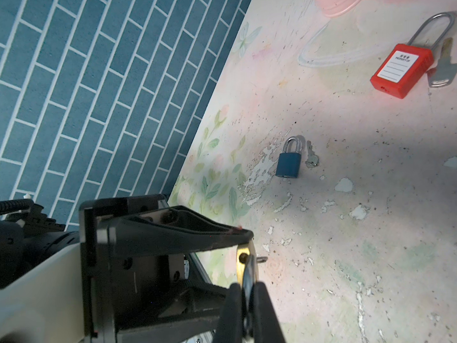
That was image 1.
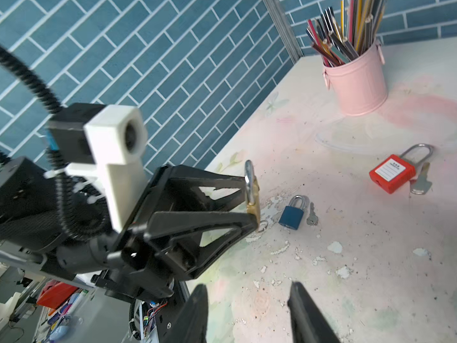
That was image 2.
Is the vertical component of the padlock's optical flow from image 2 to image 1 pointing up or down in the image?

up

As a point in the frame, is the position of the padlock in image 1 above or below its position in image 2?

above

